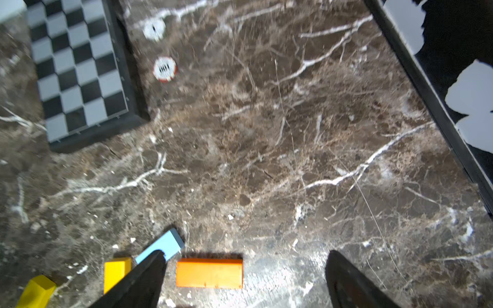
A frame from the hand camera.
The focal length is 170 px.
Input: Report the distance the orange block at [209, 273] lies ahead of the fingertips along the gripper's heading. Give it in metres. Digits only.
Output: 0.078
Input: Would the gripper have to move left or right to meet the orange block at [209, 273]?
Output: left
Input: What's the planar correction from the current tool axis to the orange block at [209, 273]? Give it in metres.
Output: left 0.047 and down 0.144
